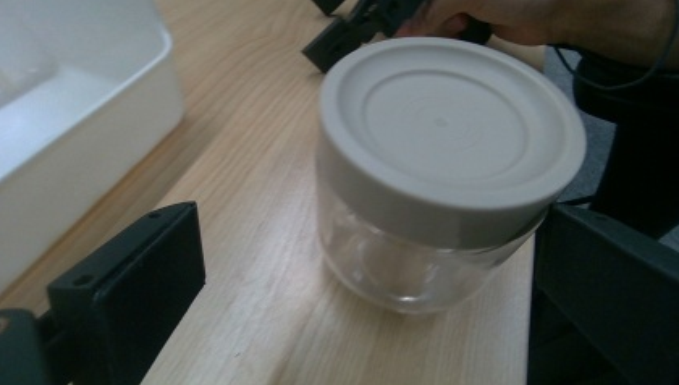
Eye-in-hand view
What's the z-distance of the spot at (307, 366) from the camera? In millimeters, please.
138
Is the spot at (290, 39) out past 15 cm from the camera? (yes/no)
Yes
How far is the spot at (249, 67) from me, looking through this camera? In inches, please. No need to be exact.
11
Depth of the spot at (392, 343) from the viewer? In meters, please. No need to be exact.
0.14
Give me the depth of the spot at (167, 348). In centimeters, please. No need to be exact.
14
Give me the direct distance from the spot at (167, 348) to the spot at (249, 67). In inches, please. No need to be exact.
8
